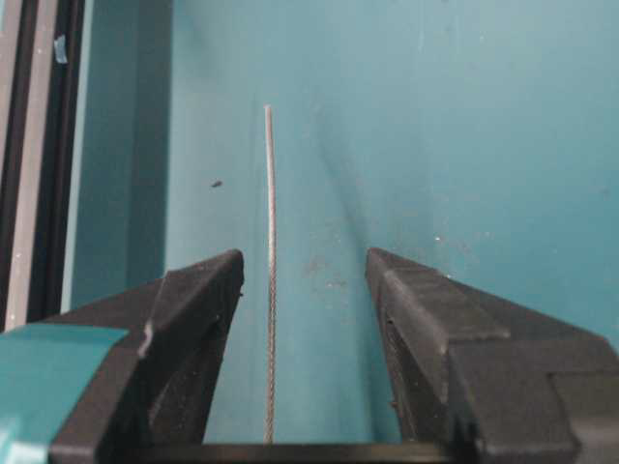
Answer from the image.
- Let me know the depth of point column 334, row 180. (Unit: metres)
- 0.223 metres
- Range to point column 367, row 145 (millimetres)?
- 226 millimetres
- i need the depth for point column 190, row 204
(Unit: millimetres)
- 225 millimetres
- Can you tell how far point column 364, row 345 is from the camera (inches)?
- 8.2 inches
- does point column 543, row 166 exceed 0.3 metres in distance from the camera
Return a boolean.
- false
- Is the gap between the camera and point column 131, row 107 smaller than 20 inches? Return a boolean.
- true
